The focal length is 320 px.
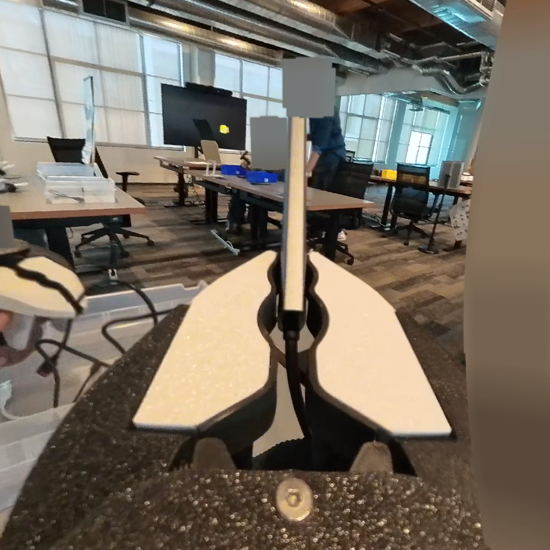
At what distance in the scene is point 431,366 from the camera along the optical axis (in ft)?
0.250

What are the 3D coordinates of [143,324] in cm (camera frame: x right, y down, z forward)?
(-19.7, 7.8, 49.7)

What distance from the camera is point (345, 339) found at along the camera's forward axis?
0.276 ft

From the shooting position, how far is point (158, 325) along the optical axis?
0.293 feet

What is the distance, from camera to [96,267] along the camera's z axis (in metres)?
2.825

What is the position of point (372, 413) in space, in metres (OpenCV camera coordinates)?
(0.021, 0.029, 0.066)

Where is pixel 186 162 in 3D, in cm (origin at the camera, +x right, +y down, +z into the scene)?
(-116.8, -149.3, 438.6)

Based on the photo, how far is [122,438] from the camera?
0.205 feet

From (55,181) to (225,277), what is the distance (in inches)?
73.12

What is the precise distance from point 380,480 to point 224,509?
0.025 m

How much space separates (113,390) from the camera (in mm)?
71

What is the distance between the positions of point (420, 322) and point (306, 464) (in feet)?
7.021

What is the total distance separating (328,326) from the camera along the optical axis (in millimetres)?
89

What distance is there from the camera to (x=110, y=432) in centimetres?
6.4

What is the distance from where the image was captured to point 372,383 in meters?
0.072
